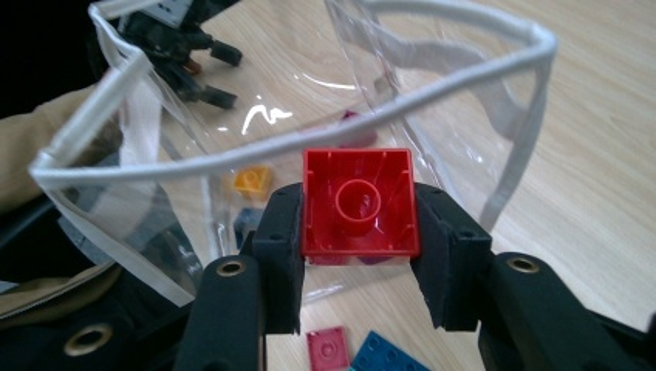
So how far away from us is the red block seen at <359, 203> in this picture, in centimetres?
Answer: 10.3 centimetres.
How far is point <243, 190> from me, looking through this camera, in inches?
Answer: 13.7 inches.
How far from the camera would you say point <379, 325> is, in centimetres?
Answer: 28.1 centimetres.
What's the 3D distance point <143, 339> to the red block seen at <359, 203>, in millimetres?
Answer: 65 millimetres.
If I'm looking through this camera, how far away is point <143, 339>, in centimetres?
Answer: 6.0 centimetres.
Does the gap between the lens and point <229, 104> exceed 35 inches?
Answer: No.
